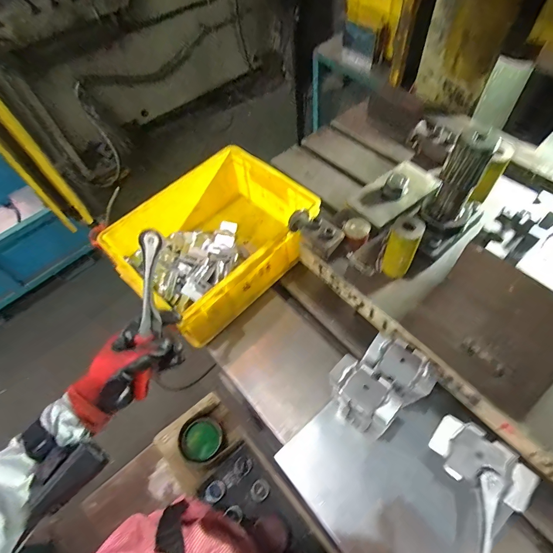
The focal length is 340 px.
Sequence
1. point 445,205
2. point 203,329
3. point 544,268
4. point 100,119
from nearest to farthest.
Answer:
point 544,268, point 445,205, point 203,329, point 100,119

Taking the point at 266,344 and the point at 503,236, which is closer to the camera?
the point at 503,236

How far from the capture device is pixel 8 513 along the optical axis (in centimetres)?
33.9

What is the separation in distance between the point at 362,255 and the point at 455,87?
0.57 meters

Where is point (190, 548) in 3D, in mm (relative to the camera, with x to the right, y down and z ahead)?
(-101, 323, 408)

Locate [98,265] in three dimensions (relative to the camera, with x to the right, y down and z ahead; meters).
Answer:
(-1.077, -0.067, 2.091)

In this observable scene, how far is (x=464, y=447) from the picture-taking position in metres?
0.36

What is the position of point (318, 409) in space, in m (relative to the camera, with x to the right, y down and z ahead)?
(0.069, 0.220, 0.569)

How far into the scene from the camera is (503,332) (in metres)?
0.47

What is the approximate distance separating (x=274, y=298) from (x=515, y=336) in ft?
1.27

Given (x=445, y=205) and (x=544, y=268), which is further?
(x=445, y=205)

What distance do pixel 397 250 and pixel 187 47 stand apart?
252.8cm

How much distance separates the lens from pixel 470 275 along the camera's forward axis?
19.45 inches

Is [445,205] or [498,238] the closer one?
[498,238]

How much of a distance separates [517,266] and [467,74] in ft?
0.81

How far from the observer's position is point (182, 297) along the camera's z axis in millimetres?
598

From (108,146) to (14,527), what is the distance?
251.6 cm

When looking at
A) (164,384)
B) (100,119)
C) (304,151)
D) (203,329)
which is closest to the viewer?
(203,329)

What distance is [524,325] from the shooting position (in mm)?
463

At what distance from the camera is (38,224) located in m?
1.73

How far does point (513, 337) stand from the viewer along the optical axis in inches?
18.29

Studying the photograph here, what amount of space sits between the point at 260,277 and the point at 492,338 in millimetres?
379

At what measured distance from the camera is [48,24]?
174.1 centimetres
